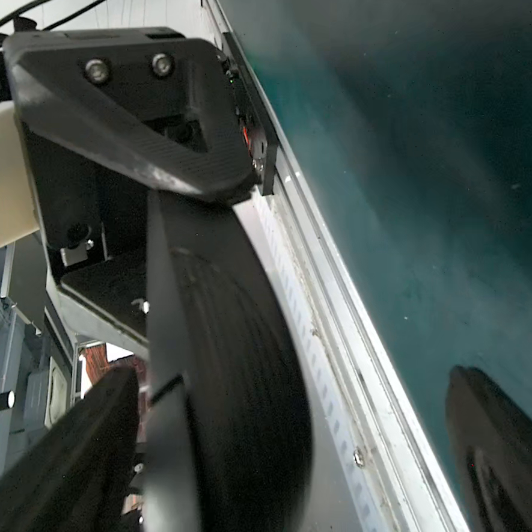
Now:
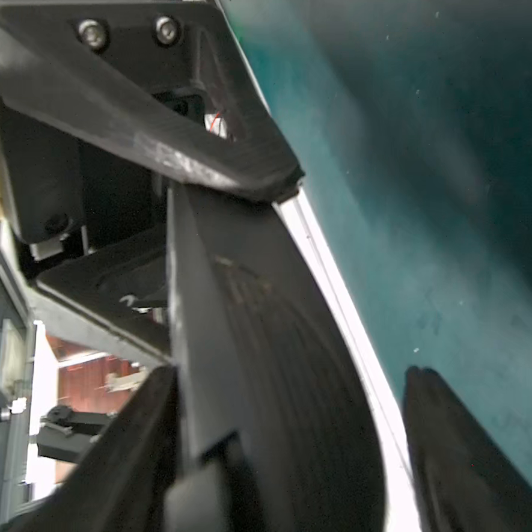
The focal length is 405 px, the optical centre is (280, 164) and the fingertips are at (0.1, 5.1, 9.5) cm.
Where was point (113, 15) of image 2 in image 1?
[116, 55]
